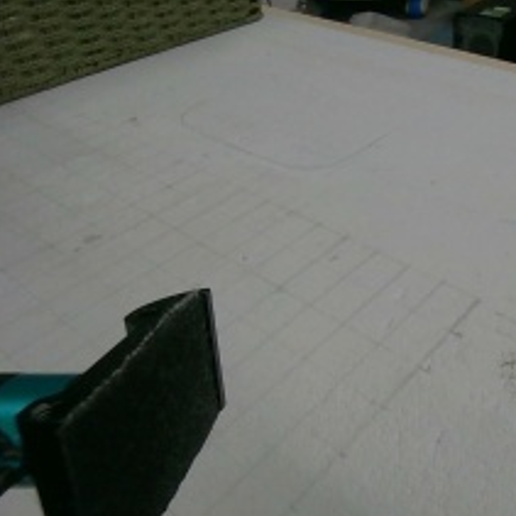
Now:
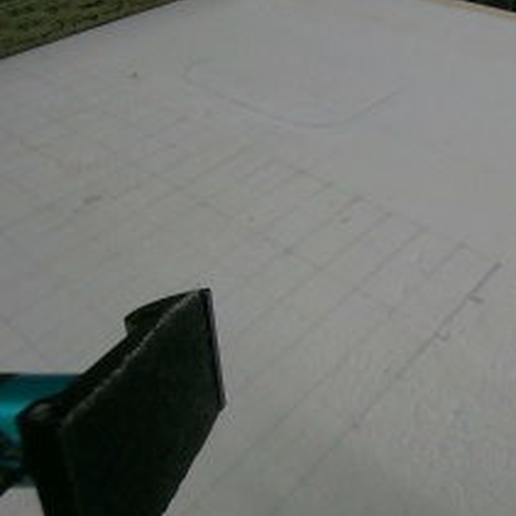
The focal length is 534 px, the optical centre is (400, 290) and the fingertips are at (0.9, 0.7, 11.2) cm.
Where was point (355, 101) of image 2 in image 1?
[345, 144]
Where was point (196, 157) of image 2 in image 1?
[193, 198]
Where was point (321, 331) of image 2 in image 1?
[310, 364]
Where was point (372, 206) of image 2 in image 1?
[359, 245]
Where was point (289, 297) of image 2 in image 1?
[280, 332]
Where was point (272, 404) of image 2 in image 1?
[264, 434]
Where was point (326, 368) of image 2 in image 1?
[314, 399]
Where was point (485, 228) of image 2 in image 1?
[466, 266]
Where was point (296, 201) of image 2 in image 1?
[287, 240]
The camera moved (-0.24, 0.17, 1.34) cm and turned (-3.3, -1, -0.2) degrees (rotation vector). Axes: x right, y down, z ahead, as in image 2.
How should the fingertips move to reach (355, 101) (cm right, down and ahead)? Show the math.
Match in image 1: (345, 144)
Lens distortion: small
With the camera's turn undone = (345, 144) rotated by (3.3, 1, 0.2) degrees = (354, 110)
Parallax in y = 110 − 101 = 9 px, too small to triangulate
Depth ≈ 32.9 cm
Right of the camera = (x − centre x) × depth / focal length = (355 − 400) × 32.9 / 534 = -2.8 cm
Down from the camera = (y − centre y) × depth / focal length = (101 − 290) × 32.9 / 534 = -11.6 cm
Offset = (right, down, depth) − fingertips = (-2.8, -11.6, 32.9) − (0.9, 0.7, 11.2) = (-3.7, -12.3, 21.7) cm
Between the fingers? no
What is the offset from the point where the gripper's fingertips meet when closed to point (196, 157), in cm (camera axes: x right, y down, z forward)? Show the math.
Match in image 1: (193, 198)
Lens distortion: small
With the camera's turn undone = (193, 198) rotated by (3.3, 1, 0.2) degrees = (202, 166)
Parallax in y = 166 − 157 = 9 px, too small to triangulate
Depth ≈ 28.6 cm
Right of the camera = (x − centre x) × depth / focal length = (196 − 400) × 28.6 / 534 = -10.9 cm
Down from the camera = (y − centre y) × depth / focal length = (157 − 290) × 28.6 / 534 = -7.1 cm
Offset = (right, down, depth) − fingertips = (-10.9, -7.1, 28.6) − (0.9, 0.7, 11.2) = (-11.8, -7.8, 17.4) cm
Between the fingers? no
